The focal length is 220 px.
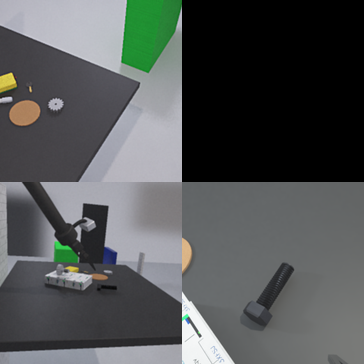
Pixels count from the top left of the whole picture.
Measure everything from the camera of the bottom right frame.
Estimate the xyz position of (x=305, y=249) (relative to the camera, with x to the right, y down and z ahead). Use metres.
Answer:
(0.048, -0.035, 0.335)

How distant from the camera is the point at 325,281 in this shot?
303 millimetres

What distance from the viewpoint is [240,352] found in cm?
26.0

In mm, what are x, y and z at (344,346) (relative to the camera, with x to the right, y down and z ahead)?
(80, 83, 257)

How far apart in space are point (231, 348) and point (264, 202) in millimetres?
264

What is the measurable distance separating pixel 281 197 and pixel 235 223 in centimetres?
9.8

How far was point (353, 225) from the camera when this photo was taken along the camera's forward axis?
352 millimetres

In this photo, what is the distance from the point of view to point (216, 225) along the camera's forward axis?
0.383 metres

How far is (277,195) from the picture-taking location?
1.341 feet

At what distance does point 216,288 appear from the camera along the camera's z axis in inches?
12.26

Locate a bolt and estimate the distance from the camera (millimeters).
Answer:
(268, 296), 273 millimeters

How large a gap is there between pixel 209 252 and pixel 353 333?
0.778 ft

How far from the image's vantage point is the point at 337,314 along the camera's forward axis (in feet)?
0.910

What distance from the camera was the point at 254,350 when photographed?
10.27 inches

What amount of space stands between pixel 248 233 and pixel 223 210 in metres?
0.082
